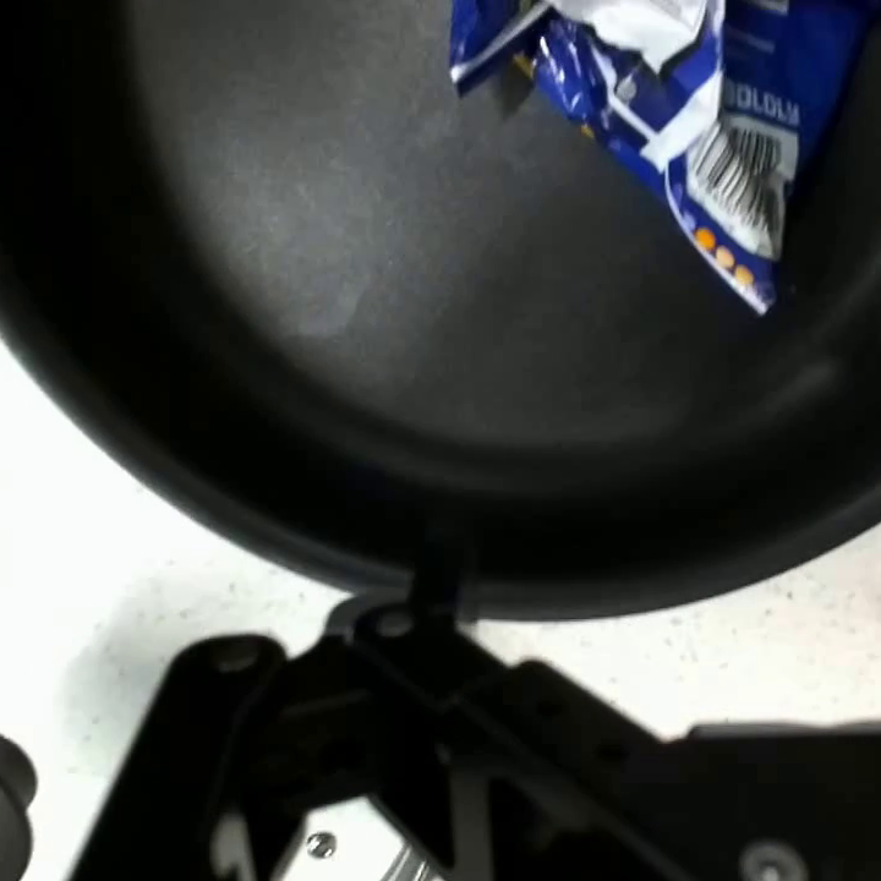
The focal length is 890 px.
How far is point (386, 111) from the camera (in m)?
0.243
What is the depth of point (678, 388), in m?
0.254
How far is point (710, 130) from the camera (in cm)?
20.6
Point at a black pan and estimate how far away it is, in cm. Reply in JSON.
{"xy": [349, 295], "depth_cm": 25.7}
